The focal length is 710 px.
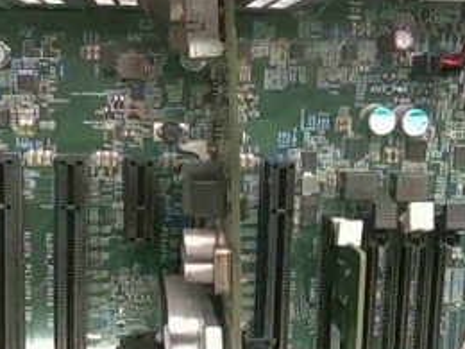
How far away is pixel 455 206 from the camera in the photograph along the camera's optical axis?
0.21 m

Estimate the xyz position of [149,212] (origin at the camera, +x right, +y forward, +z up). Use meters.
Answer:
(-0.025, 0.208, -0.011)

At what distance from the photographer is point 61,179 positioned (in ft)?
0.67

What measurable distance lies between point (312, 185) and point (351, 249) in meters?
0.03

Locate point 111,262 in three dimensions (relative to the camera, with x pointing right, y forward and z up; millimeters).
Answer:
(-37, 214, -27)

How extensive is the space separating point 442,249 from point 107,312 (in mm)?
103

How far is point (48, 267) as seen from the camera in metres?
0.21

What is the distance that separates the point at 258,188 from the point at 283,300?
0.04 metres

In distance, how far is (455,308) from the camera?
0.747 ft

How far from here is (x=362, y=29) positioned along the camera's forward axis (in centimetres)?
21.3

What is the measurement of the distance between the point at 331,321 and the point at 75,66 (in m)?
0.11

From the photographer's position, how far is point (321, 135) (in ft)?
0.71

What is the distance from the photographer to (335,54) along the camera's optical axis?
213 mm

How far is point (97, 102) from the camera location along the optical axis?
0.678 ft

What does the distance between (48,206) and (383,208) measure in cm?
9.8

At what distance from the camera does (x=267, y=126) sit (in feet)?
0.70

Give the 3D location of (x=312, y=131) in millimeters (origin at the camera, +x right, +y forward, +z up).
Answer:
(23, 215, 13)

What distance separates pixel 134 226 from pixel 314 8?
0.08m
